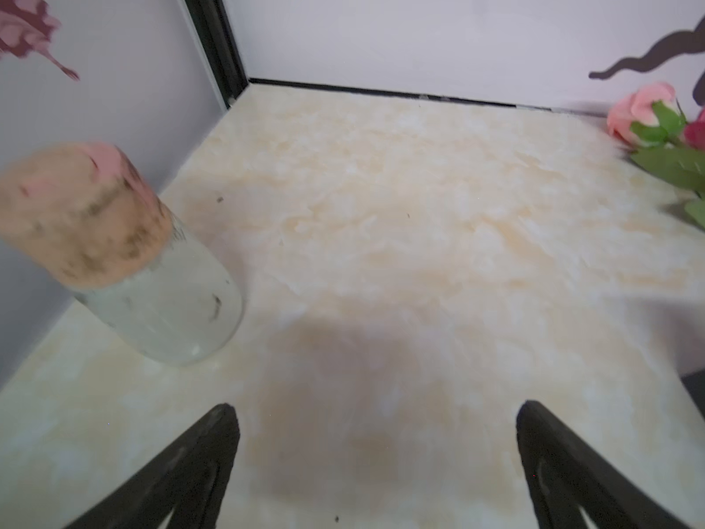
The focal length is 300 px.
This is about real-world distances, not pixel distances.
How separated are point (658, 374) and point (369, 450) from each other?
18.3 cm

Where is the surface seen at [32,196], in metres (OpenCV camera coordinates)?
(-0.111, -0.022, 0.111)

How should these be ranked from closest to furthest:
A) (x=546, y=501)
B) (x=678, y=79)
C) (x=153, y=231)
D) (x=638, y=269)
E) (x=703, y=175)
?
(x=546, y=501) → (x=153, y=231) → (x=638, y=269) → (x=703, y=175) → (x=678, y=79)

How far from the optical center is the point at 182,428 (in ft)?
0.573

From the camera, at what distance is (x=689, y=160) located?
0.789ft

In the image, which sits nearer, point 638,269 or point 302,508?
point 302,508

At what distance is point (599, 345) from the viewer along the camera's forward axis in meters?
0.184

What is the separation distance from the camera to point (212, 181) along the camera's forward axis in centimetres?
28.5

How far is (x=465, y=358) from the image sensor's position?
18.4 centimetres

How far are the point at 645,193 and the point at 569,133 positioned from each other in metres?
0.095

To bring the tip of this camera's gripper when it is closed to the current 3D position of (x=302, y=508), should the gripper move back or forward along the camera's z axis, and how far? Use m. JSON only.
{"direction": "forward", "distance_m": 0.055}

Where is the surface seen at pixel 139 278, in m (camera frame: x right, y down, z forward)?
(-0.093, 0.006, 0.137)

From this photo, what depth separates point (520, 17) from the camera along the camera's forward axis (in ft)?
0.998

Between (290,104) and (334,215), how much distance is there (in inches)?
7.10

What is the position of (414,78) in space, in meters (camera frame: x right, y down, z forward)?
(0.081, -0.226, 0.371)

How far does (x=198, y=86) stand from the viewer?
360 mm

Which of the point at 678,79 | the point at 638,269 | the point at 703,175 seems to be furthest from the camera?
the point at 678,79

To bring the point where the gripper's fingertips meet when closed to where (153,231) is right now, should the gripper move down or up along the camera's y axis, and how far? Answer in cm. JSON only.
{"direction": "up", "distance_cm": 6.1}

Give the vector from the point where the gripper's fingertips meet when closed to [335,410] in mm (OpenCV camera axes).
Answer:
(-16, 31, 78)

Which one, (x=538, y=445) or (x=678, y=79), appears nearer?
(x=538, y=445)

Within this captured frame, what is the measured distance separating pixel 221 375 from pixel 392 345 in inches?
4.21

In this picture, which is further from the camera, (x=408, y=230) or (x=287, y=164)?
(x=287, y=164)

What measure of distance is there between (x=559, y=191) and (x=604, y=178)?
0.053 meters

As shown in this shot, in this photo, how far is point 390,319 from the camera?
201 millimetres

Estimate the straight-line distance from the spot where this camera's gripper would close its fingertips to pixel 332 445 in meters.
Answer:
0.084

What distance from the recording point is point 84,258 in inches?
4.72

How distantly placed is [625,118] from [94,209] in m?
0.435
